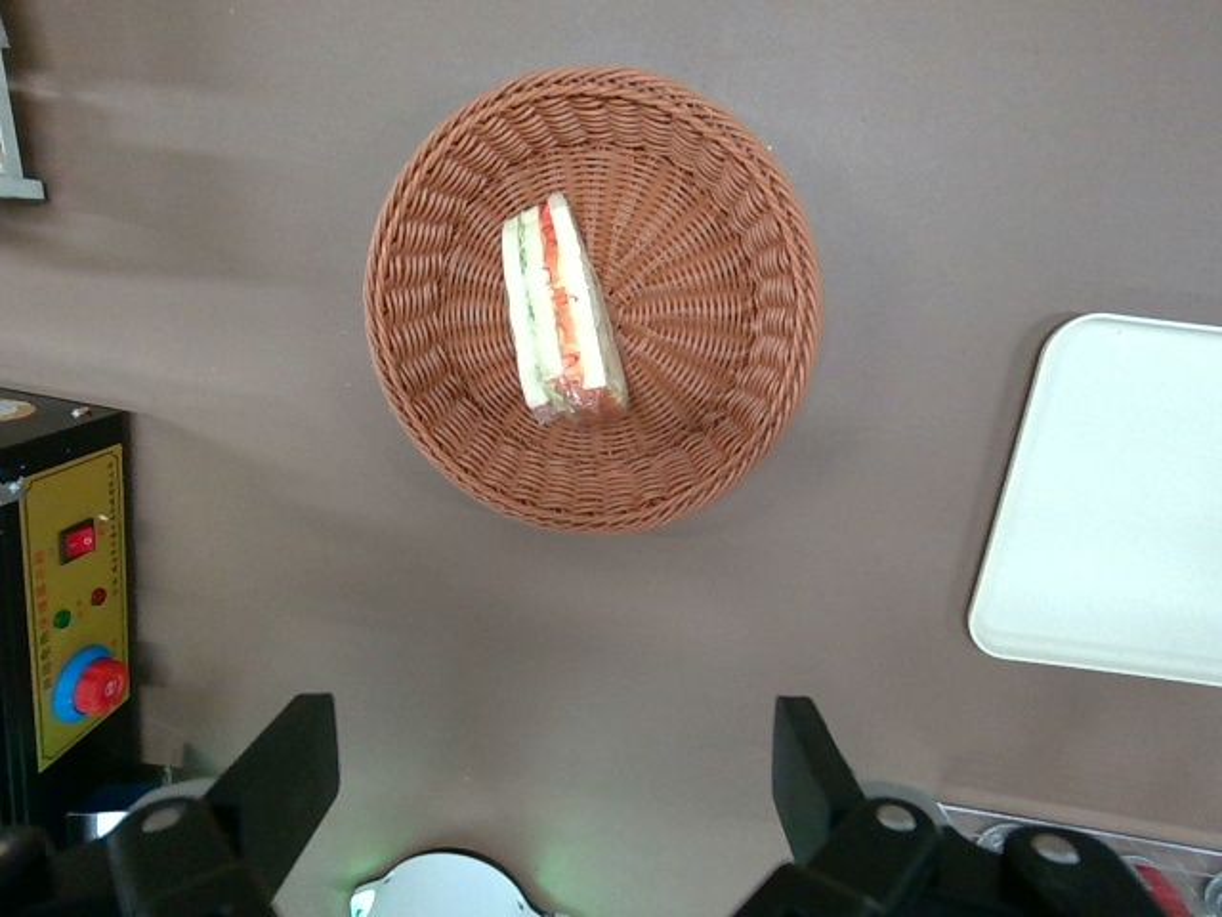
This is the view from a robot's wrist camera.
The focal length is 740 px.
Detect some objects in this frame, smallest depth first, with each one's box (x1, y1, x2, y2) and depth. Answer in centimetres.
1. wrapped sandwich: [502, 193, 628, 422], 41.5 cm
2. brown wicker basket: [365, 69, 821, 531], 49.5 cm
3. white tray: [970, 313, 1222, 686], 55.0 cm
4. black yellow control box: [0, 390, 139, 841], 55.6 cm

